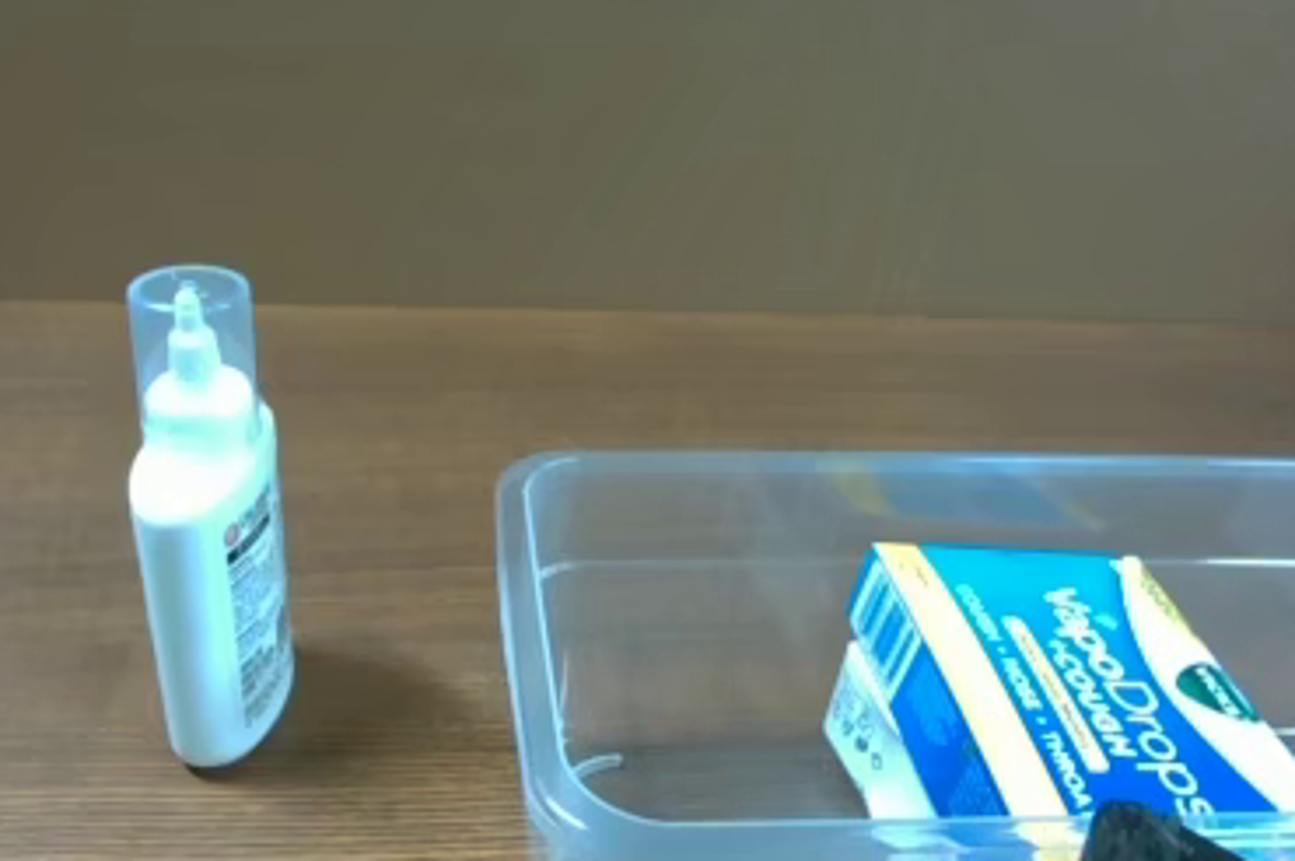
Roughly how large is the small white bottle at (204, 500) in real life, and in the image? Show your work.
Actual size ≈ 14.1 cm
Endpoints: (186, 266), (225, 765)
Size in pixels = √((225 - 186)² + (765 - 266)²) = 501 px
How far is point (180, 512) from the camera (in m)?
0.28
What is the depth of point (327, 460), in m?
0.48
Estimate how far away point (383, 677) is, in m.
0.37
